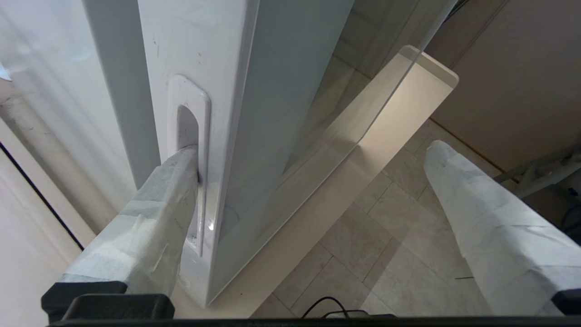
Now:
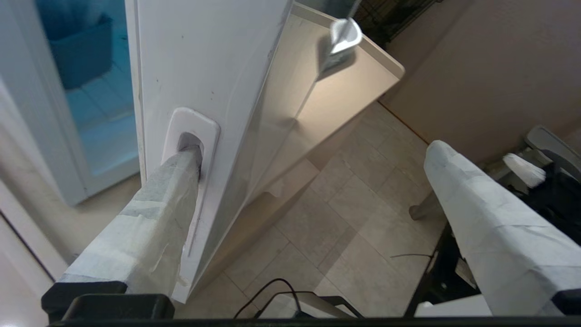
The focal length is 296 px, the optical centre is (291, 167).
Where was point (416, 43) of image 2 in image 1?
[451, 43]
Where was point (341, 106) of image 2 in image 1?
[401, 121]
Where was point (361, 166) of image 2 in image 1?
[399, 174]
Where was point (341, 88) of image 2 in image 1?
[398, 102]
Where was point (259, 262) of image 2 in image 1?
[303, 278]
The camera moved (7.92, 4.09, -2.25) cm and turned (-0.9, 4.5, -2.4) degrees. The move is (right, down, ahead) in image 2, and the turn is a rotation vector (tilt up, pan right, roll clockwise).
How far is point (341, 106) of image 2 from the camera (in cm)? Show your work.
In image 1: (401, 121)
Lens distortion: small
Corrected for the turn = (401, 121) rotated by (0.9, -4.5, 2.4) degrees = (377, 122)
Disparity in x = 377 - 341 = 36 px
Pixels from centre = 377 - 291 = 86 px
Depth = (focal length * move right - pixels from centre * move ahead) / disparity = (296 * 7.92 - 86 * (-2.25)) / 36 = (2344.32 - (-193.5)) / 36 = 2537.82 / 36 = 70.5 cm
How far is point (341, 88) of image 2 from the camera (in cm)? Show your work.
In image 1: (398, 102)
Lens distortion: small
Corrected for the turn = (398, 102) rotated by (0.9, -4.5, 2.4) degrees = (375, 103)
Disparity in x = 375 - 341 = 34 px
Pixels from centre = 375 - 291 = 84 px
Depth = (focal length * move right - pixels from centre * move ahead) / disparity = (296 * 7.92 - 84 * (-2.25)) / 34 = (2344.32 - (-189)) / 34 = 2533.32 / 34 = 74.5 cm
